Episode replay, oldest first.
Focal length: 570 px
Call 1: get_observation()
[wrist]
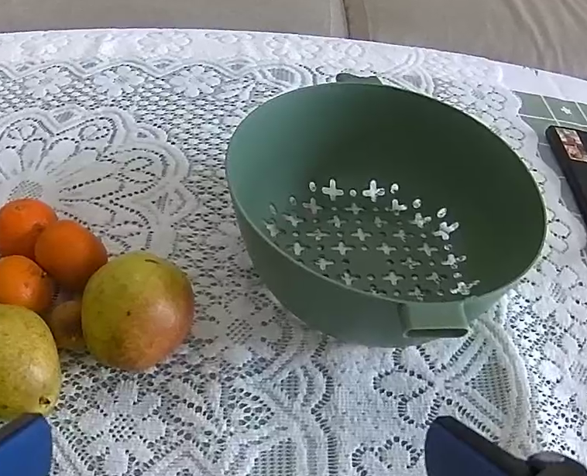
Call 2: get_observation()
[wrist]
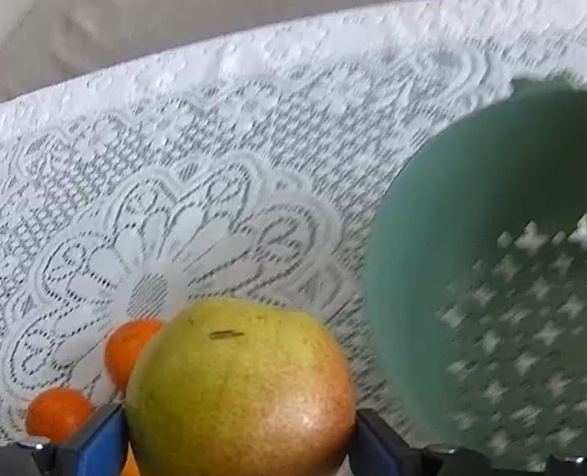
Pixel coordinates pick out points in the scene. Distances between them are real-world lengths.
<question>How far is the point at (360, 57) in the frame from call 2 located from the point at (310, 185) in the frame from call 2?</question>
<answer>Around 0.138 m, point to point.</answer>
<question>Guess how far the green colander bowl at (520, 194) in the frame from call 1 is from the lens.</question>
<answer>About 0.365 m.</answer>
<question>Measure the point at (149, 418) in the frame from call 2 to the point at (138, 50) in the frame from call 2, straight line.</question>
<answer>Estimated: 0.566 m.</answer>
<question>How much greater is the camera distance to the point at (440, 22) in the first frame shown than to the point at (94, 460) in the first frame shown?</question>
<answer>0.434 m.</answer>
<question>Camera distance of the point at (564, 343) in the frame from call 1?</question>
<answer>About 0.373 m.</answer>
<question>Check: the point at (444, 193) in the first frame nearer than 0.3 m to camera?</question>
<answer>No.</answer>
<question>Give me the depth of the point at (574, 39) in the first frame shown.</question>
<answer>0.746 m from the camera.</answer>
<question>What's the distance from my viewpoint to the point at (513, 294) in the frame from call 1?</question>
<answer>It's roughly 0.396 m from the lens.</answer>
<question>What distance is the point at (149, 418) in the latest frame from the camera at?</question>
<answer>The point at (149, 418) in the latest frame sits about 0.119 m away.</answer>
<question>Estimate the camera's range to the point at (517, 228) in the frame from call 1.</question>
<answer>Its depth is about 0.357 m.</answer>
